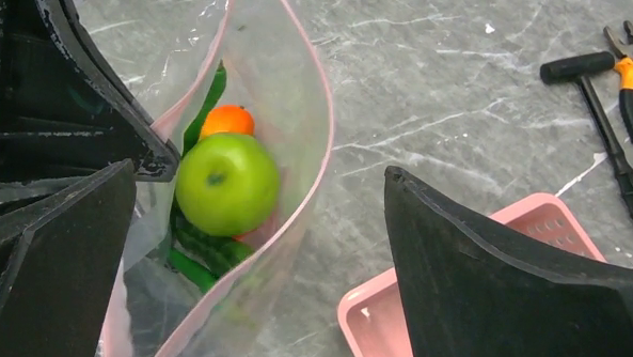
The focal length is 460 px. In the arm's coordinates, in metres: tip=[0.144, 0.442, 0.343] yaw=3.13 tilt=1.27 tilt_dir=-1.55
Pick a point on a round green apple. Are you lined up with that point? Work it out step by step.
Round green apple: at (230, 181)
Spot straight below the gripper: (298, 265)
Offset right in the picture ≈ -0.042 m
Offset up in the picture ≈ 0.044 m
Picture right, in the arm's axes = (cos(yaw), sin(yaw)) = (cos(3.13), sin(3.13)) = (-1.000, 0.012)
Picture up, in the arm's axes = (-sin(yaw), cos(yaw)) = (-0.012, -1.000)
Move = offset right × picture right + offset up × picture up = -0.042 × (-1.000, 0.012) + 0.044 × (-0.012, -1.000) = (0.041, -0.045) m
New position = tip + move = (0.144, 0.442) + (0.041, -0.045) = (0.185, 0.397) m
Length of the move = √(0.041² + (-0.045)²) = 0.061 m
Lined up (within 0.02 m)? 0.061 ≥ 0.02, so no
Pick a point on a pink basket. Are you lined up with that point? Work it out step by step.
Pink basket: at (537, 216)
Spot straight below the gripper: (298, 265)
Offset right in the picture ≈ 0.208 m
Offset up in the picture ≈ 0.032 m
Picture right, in the arm's axes = (cos(yaw), sin(yaw)) = (cos(3.13), sin(3.13)) = (-1.000, 0.012)
Picture up, in the arm's axes = (-sin(yaw), cos(yaw)) = (-0.012, -1.000)
Move = offset right × picture right + offset up × picture up = 0.208 × (-1.000, 0.012) + 0.032 × (-0.012, -1.000) = (-0.208, -0.030) m
New position = tip + move = (0.144, 0.442) + (-0.208, -0.030) = (-0.064, 0.412) m
Length of the move = √((-0.208)² + (-0.030)²) = 0.210 m
Lined up (within 0.02 m)? 0.210 ≥ 0.02, so no
